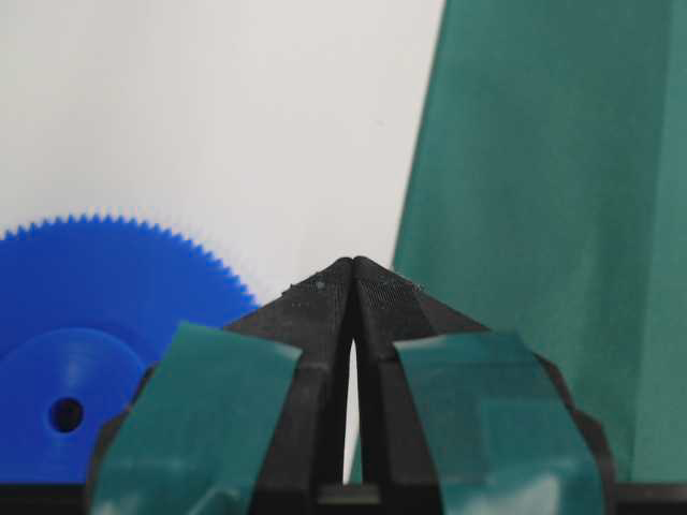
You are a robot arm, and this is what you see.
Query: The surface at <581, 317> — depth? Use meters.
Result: Roughly 0.278 m from the viewpoint.
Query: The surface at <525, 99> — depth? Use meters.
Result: Roughly 0.304 m from the viewpoint.
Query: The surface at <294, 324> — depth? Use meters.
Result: Roughly 0.102 m from the viewpoint.
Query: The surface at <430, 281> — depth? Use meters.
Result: Roughly 0.276 m from the viewpoint.
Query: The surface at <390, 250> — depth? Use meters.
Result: Roughly 0.276 m from the viewpoint.
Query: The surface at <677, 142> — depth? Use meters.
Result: Roughly 0.306 m from the viewpoint.
